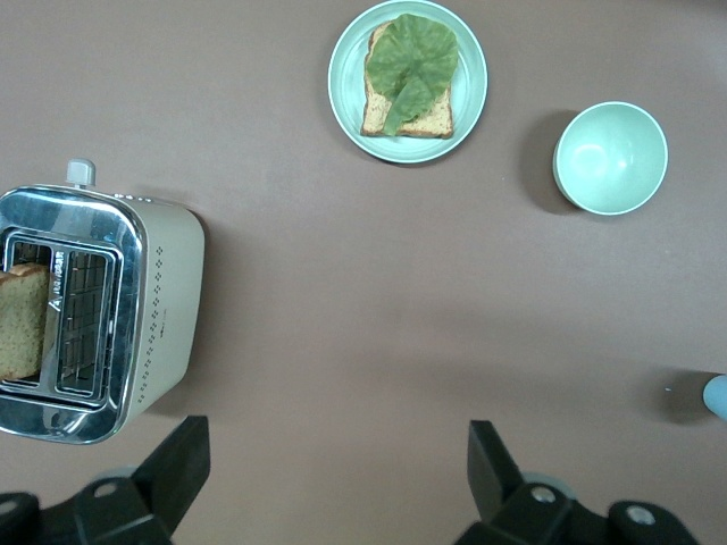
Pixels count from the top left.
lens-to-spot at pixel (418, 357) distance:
0.607 meters
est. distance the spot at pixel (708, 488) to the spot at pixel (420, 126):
0.653 meters
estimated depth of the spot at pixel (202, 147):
0.578 meters
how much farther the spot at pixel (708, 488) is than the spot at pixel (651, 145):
0.091 meters
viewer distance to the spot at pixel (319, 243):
0.592 meters
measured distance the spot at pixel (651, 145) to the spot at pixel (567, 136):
0.101 meters
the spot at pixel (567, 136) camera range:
0.547 meters
